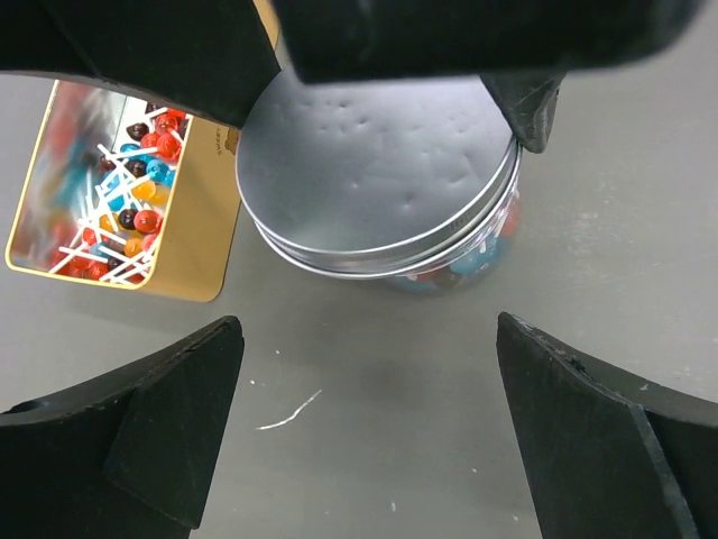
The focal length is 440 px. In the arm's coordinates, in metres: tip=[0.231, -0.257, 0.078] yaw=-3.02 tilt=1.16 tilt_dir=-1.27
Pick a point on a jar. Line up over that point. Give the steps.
Jar: at (370, 180)
Going straight down, the gripper lands at: (418, 341)
Error right in the image ≈ 0.018 m, ignoring height (the point only appears left of the landing spot because of the viewpoint)
Error up in the image ≈ 0.032 m
Image right, in the arm's axes = (cos(yaw), sin(yaw)) = (cos(-3.02), sin(-3.02)) = (-0.993, -0.121)
Image up, in the arm's axes = (-sin(yaw), cos(yaw)) = (0.121, -0.993)
Move = error right × image right + error up × image up = 0.018 × (-0.993, -0.121) + 0.032 × (0.121, -0.993) = (-0.014, -0.034) m
Target = tip + move = (0.231, -0.257) + (-0.014, -0.034) = (0.217, -0.291) m
Distance to move = √((-0.014)² + (-0.034)²) = 0.037 m
Lined up before the move (within 0.02 m)? 0.037 ≥ 0.02, so no
